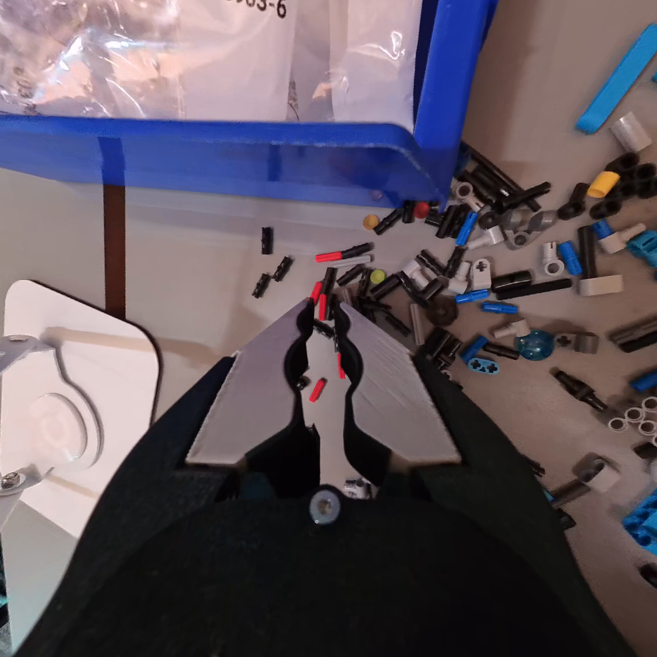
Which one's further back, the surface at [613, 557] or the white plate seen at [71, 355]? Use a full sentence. Checking the surface at [613, 557] against the white plate seen at [71, 355], the farther from the camera turns out to be the white plate seen at [71, 355].
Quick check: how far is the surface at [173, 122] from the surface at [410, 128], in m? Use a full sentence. The surface at [410, 128] lies at a distance from the surface at [173, 122] of about 0.098 m.
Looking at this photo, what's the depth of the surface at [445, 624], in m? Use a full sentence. The surface at [445, 624] has a depth from the camera of 0.039 m.
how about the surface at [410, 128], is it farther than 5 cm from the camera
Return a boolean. True
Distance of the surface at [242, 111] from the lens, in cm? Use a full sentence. The camera is separated from the surface at [242, 111] by 10.9 cm.
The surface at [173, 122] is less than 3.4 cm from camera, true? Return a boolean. False
